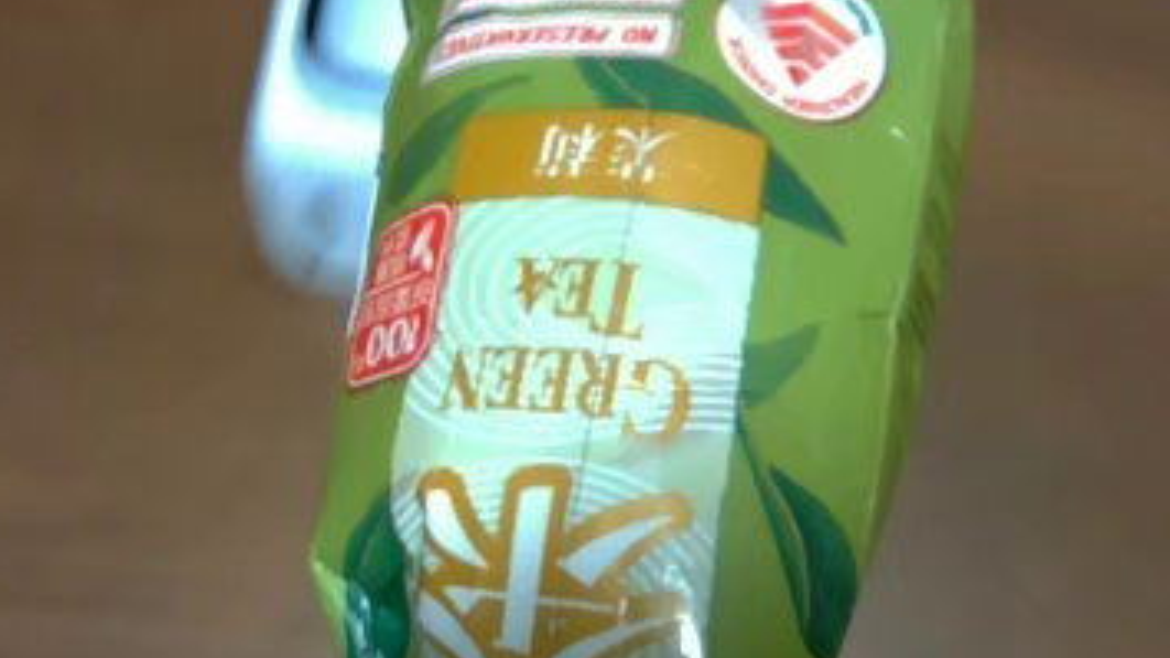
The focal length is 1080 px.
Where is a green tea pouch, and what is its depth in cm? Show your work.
Position in the image: (675, 114)
Endpoints: (339, 443), (881, 524)
Span in the image = √((881 - 339)² + (524 - 443)²) = 548 px
Actual span ≈ 3.9 cm
Distance = focal length · actual span / span in the image = 1080 · 3.9 / 548 = 7.7 cm
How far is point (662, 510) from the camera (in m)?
0.07
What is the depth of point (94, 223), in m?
0.35
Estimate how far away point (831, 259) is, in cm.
7.5
